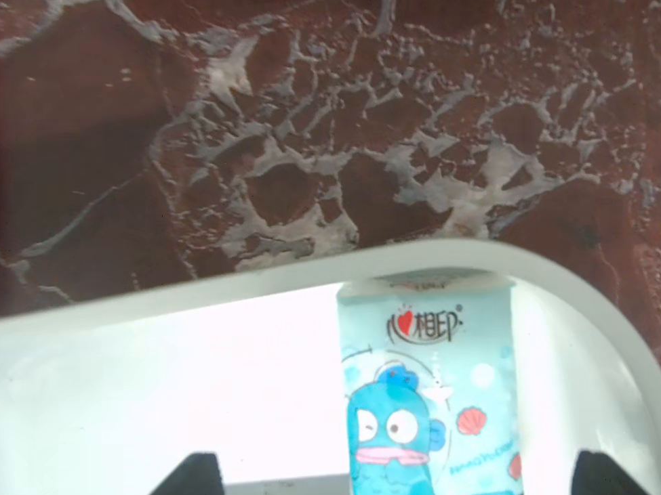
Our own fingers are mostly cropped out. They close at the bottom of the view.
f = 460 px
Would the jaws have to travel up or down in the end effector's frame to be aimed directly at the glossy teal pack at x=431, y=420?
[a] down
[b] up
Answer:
a
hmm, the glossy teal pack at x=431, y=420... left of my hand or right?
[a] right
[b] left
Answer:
a
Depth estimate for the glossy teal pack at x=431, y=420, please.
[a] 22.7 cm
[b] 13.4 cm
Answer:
b
